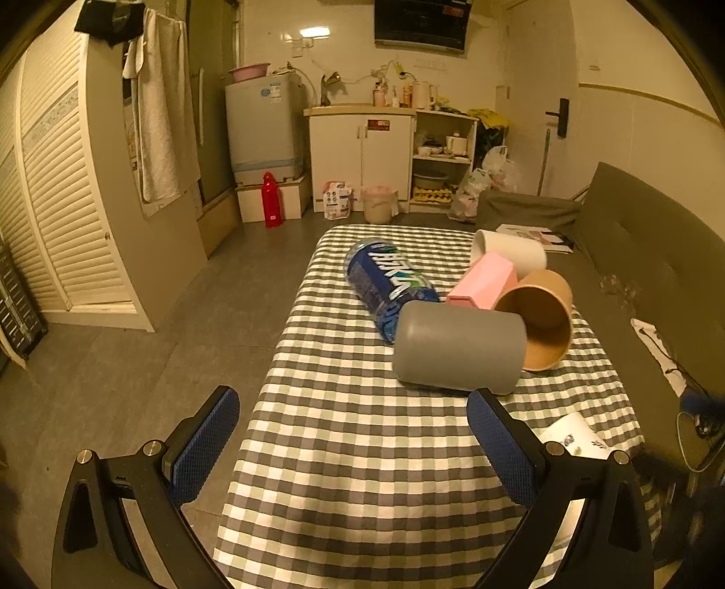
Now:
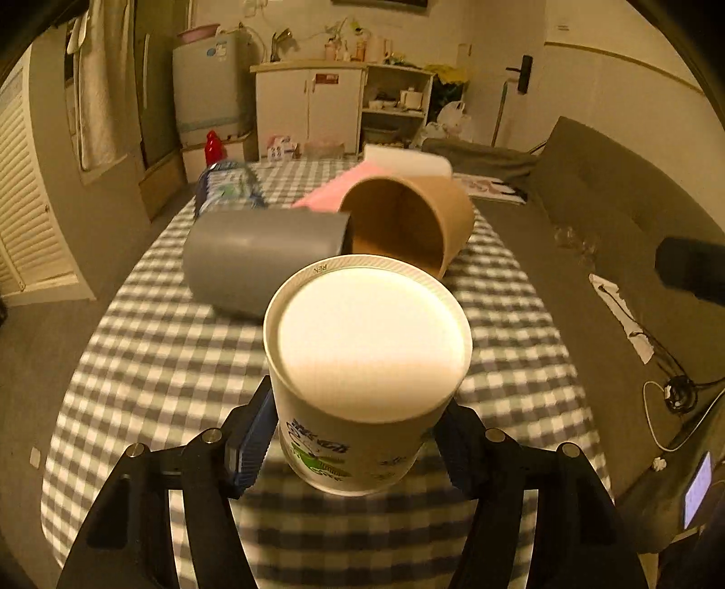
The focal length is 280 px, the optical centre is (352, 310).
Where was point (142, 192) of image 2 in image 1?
[199, 229]
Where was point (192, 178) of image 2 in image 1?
[247, 218]
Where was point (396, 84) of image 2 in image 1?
[442, 129]
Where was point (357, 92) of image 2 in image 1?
[407, 139]
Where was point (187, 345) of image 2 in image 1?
[387, 414]
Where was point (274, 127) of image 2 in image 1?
[329, 172]
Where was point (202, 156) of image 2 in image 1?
[258, 196]
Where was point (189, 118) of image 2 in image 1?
[244, 158]
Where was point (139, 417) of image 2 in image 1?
[360, 479]
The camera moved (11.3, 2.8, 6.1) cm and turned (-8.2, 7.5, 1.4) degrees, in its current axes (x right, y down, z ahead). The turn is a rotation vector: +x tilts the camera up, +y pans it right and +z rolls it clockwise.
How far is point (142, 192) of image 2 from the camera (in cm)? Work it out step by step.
Match in image 1: (199, 229)
Lens distortion: too large to triangulate
Estimated depth ~ 113.8 cm
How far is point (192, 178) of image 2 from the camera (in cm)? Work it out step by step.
Match in image 1: (247, 218)
Lens distortion: too large to triangulate
Estimated depth ~ 160.6 cm
